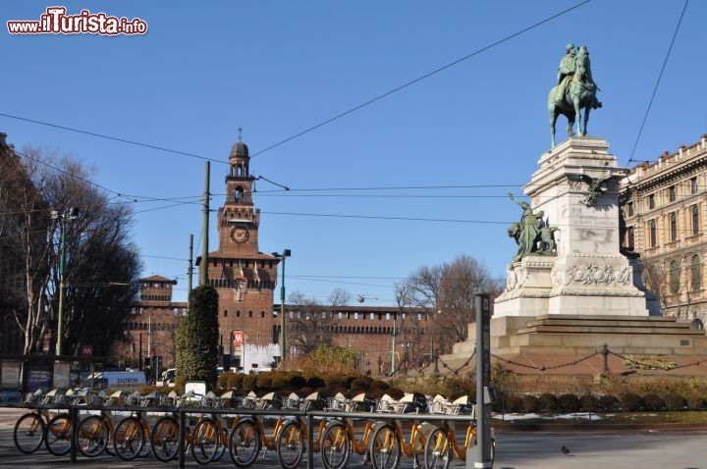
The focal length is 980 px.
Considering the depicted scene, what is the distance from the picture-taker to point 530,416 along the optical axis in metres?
26.2

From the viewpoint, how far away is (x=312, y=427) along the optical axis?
14.4m

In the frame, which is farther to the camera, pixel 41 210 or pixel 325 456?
pixel 41 210

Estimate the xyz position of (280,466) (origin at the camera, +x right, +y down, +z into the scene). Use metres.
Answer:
(-1.18, 3.74, 15.86)

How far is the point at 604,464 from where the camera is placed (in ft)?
53.7

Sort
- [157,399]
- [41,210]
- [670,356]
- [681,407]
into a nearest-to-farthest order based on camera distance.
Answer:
[157,399] < [681,407] < [670,356] < [41,210]

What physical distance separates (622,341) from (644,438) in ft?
45.5

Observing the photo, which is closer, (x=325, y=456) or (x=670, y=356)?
(x=325, y=456)

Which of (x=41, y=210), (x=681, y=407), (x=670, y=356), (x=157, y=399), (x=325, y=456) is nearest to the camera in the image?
(x=325, y=456)

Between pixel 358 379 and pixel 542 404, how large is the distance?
25.2ft

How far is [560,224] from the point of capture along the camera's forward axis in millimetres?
38312

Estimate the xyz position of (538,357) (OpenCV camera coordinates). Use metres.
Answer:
(6.37, 4.24, 33.84)

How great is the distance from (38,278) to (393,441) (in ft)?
135

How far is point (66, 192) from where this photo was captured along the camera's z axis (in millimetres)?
52688

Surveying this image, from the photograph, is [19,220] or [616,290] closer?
[616,290]

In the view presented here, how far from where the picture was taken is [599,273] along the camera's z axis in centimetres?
3734

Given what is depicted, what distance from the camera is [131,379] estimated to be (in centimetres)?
3972

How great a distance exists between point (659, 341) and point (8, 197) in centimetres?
3210

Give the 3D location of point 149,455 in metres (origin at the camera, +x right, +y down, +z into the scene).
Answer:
(-3.60, 3.91, 17.38)

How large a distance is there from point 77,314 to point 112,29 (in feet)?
118

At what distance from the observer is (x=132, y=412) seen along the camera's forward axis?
17406 mm

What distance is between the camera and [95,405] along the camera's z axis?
16.7 meters

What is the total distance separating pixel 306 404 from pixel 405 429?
3504 millimetres
